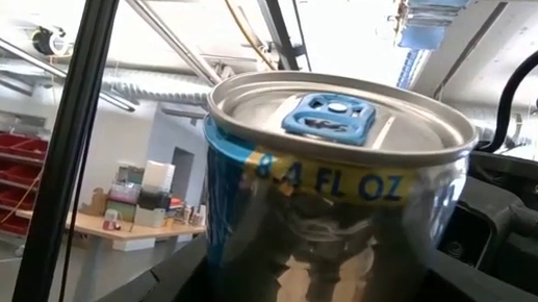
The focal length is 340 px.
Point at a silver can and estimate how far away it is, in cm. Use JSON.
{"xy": [339, 150], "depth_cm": 5.8}
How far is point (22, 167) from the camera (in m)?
3.161
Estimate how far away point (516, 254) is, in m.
0.158
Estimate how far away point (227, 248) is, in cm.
7.0
